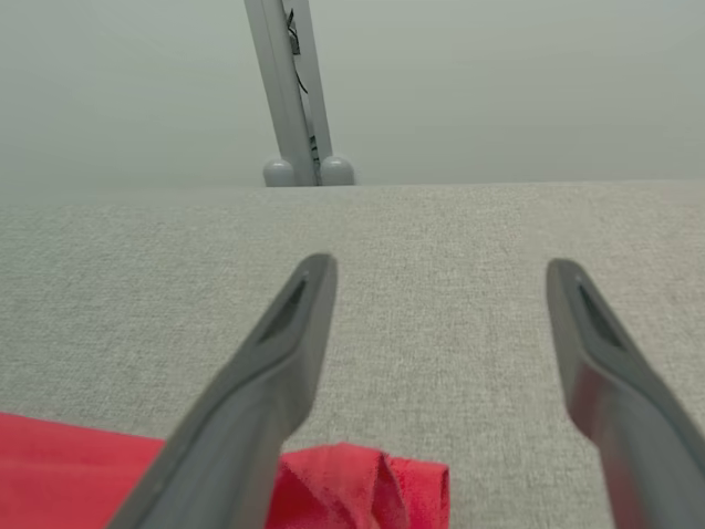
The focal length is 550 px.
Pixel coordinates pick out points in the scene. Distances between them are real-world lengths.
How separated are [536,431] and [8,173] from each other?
2.573ft

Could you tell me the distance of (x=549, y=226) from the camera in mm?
298

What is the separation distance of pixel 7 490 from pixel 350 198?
230 mm

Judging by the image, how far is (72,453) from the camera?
0.211 m

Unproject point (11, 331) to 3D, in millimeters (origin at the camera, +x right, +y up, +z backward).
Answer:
(-156, -31, -278)

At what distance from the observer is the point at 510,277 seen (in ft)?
0.862

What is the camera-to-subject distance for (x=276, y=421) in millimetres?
81

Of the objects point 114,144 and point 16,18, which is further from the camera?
point 114,144

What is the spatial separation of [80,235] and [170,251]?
0.226 feet

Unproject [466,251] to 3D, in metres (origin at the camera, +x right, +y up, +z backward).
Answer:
(0.061, 0.007, -0.285)

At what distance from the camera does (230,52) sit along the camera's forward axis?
60.9cm

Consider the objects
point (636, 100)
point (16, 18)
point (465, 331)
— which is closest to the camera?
point (465, 331)

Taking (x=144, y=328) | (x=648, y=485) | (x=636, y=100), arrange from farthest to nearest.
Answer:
(x=636, y=100) > (x=144, y=328) > (x=648, y=485)

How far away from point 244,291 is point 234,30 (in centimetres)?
41.7

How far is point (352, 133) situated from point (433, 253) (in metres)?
0.388

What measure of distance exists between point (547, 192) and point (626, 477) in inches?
11.71

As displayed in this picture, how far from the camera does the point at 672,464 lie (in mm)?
62

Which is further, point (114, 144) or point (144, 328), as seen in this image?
point (114, 144)

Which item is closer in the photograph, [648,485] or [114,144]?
[648,485]

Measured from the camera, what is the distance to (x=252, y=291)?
27.9 cm

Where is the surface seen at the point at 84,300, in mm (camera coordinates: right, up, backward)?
(-130, -17, -292)

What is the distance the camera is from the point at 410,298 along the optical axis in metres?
0.259

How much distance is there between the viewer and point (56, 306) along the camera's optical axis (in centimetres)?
29.0
